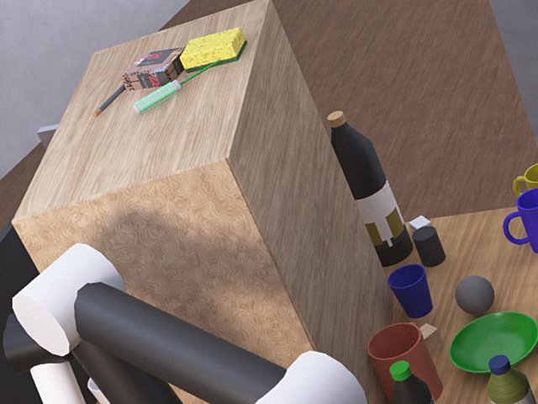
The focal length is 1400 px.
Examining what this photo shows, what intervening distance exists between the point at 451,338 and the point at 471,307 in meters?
0.062

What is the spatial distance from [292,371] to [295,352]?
38.9 centimetres

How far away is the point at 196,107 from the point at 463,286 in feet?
2.073

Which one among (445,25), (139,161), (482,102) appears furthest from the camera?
(445,25)

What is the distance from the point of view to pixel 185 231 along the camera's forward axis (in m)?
1.875

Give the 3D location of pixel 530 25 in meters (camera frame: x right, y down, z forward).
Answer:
(0.748, -0.503, 3.985)

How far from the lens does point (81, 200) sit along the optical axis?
1869 millimetres

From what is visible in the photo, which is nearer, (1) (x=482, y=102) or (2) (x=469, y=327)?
(2) (x=469, y=327)

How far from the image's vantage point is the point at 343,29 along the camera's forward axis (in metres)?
6.036

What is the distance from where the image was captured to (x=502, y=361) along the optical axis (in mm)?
2022

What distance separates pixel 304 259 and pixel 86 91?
18.23 inches

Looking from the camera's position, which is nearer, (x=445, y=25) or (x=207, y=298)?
(x=207, y=298)

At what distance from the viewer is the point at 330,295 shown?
2114 millimetres

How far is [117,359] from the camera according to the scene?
1757 mm

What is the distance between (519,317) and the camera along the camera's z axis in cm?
229.4

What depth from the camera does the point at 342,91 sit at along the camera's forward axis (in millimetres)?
5521

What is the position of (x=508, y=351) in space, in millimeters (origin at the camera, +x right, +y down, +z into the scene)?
(388, 242, 2262)
